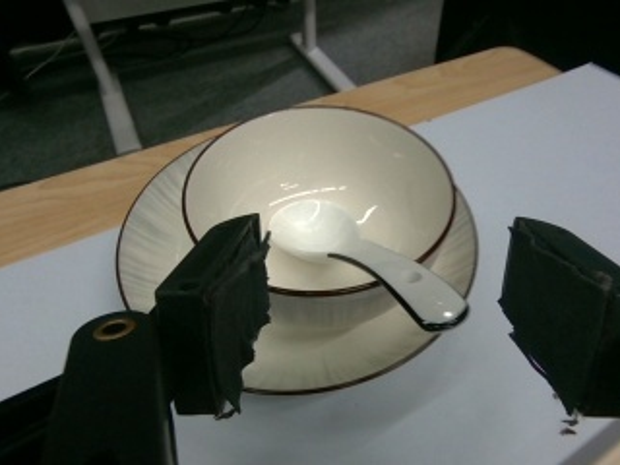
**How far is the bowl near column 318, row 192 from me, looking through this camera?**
Approximately 9.0 inches.

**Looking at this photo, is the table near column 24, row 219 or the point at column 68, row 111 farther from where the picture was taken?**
The farther one is the point at column 68, row 111.

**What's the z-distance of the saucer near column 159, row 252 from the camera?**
Looks like 8.9 inches.

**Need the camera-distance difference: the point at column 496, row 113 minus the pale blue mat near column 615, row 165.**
The point at column 496, row 113 is 1.8 inches farther back.

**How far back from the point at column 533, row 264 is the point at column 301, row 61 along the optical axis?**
About 63.9 inches.

